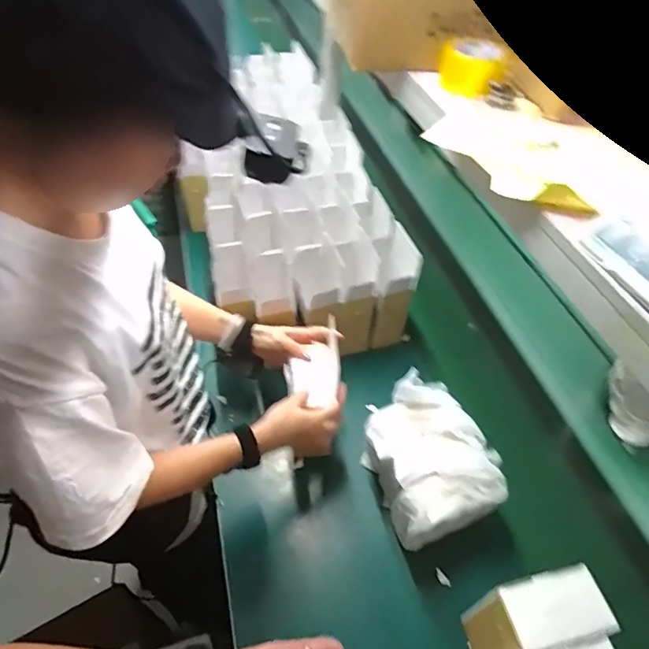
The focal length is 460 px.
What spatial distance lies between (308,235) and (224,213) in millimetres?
209

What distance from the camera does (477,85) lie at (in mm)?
730

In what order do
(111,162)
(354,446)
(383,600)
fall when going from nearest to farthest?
(111,162)
(383,600)
(354,446)

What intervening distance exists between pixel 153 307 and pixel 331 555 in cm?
47.0

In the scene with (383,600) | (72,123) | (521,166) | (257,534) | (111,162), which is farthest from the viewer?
(257,534)

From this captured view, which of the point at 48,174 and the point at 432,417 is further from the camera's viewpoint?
the point at 432,417

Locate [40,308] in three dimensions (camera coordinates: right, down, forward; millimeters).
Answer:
(-234, -13, 383)

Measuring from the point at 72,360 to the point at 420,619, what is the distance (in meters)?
0.58

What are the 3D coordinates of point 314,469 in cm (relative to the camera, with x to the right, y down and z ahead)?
(-1.7, 25.1, 80.2)

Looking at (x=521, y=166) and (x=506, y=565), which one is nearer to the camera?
(x=521, y=166)

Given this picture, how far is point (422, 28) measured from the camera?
74.5cm

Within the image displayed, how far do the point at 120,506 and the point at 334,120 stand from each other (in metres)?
1.01

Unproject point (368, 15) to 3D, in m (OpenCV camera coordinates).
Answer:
(0.066, -0.468, 0.703)

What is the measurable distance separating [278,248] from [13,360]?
0.55 metres

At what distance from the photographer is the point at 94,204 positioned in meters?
0.47

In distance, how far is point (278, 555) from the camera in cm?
73.3

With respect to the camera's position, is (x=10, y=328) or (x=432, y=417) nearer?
(x=10, y=328)

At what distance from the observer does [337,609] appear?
2.235 feet

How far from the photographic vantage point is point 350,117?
1.17 metres

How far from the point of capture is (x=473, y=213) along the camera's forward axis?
114.6 cm

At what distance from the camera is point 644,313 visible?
0.45 meters

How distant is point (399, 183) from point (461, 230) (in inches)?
8.48

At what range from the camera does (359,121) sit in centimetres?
117.6
